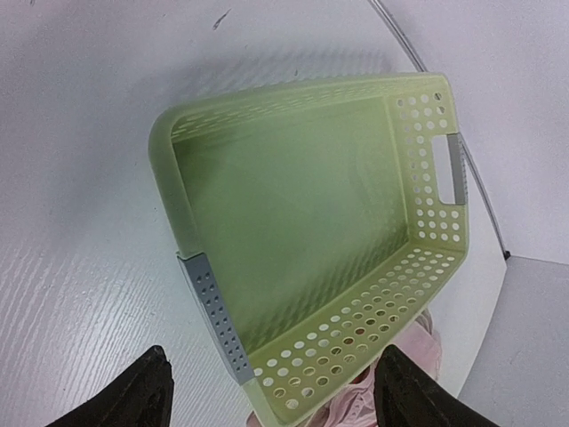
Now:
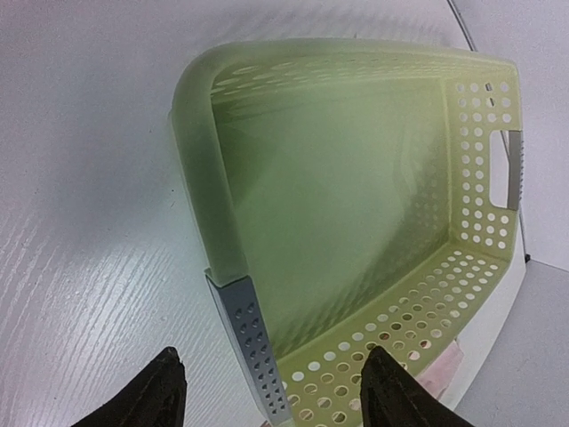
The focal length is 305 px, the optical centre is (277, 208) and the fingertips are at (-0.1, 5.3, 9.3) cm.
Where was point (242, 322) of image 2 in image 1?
[203, 286]
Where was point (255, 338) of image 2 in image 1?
[213, 300]
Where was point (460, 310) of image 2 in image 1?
[417, 297]
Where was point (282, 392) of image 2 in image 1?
[243, 352]
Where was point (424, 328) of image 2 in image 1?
[383, 315]
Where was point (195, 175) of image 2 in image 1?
[162, 185]
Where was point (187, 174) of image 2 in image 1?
[158, 186]
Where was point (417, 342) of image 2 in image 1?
[376, 327]
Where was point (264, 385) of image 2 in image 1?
[226, 342]
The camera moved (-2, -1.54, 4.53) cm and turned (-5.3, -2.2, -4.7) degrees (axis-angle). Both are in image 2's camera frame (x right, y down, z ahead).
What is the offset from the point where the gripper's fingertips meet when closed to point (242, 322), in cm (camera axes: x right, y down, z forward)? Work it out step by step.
Match in image 1: (203, 286)
Lens distortion: small
Corrected for the turn = (203, 286) rotated by (5.3, 2.2, 4.7) degrees = (212, 250)
Disparity in y = 250 − 322 = -72 px
Pixels from centre = 250 − 208 = 42 px
Depth = (focal length × move down − pixels from centre × move ahead) / disparity = (305 × (-1.54) − 42 × 4.53) / (-72) = (-469.7 − 190.26) / (-72) = -659.96 / (-72) = 9.2 cm
Right of the camera ≈ -1.1 cm
Down from the camera ≈ 3.6 cm
From the fingertips = (right, down, depth) − fingertips = (-1.1, 3.6, 9.2) − (-0.1, 5.3, 9.3) = (-1.0, -1.7, -0.1) cm
Would closing now pinch that exact spot? maybe
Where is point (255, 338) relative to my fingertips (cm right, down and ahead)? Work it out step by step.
Match in image 1: (213, 300)
Lens distortion: small
Corrected for the turn = (213, 300) rotated by (5.3, 2.2, 4.7) degrees = (220, 265)
Disparity in y = 265 − 338 = -73 px
Pixels from centre = 265 − 208 = 57 px
Depth = (focal length × move down − pixels from centre × move ahead) / disparity = (305 × (-1.54) − 57 × 4.53) / (-73) = (-469.7 − 258.21) / (-73) = -727.91 / (-73) = 10.0 cm
Right of the camera ≈ -0.8 cm
Down from the camera ≈ 4.5 cm
From the fingertips = (right, down, depth) − fingertips = (-0.8, 4.5, 10.0) − (-0.1, 5.3, 9.3) = (-0.7, -0.8, 0.7) cm
Would closing now pinch that exact spot? maybe
